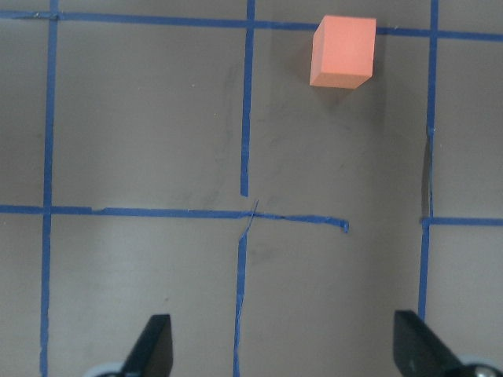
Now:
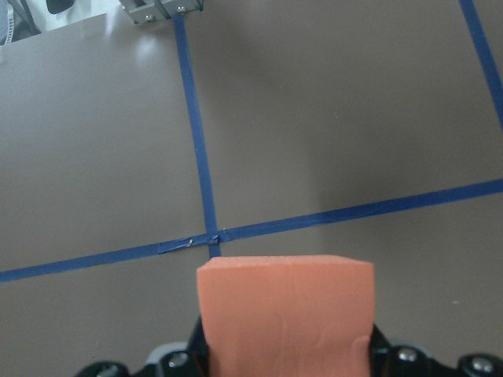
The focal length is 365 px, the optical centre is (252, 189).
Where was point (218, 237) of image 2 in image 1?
[57, 15]
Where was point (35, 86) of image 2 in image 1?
out of view
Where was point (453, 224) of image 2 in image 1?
[206, 42]
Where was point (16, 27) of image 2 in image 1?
out of view
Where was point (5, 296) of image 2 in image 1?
out of view
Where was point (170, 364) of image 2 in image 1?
on the gripper
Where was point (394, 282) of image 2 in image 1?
[163, 68]
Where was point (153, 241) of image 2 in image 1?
[10, 11]
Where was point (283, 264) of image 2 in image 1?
out of view
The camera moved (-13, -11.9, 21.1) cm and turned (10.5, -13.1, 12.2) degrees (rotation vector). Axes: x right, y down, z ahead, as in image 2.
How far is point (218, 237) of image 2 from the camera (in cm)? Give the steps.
Match in image 1: (57, 15)
Lens distortion: small
Without the rotation = (57, 15) rotated by (-10.5, 13.1, -12.2) degrees = (141, 132)
Parallax in y = 132 − 237 = -105 px
Pixels from centre = 132 − 189 = -57 px
Depth = (focal length × move down − pixels from centre × move ahead) / parallax = (365 × (-11.9) − (-57) × 21.1) / (-105) = (-4343.5 − (-1202.7)) / (-105) = -3140.8 / (-105) = 29.9 cm
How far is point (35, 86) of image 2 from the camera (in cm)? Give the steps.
Match in image 1: out of view, so can't triangulate
Estimated depth ≈ 36.5 cm
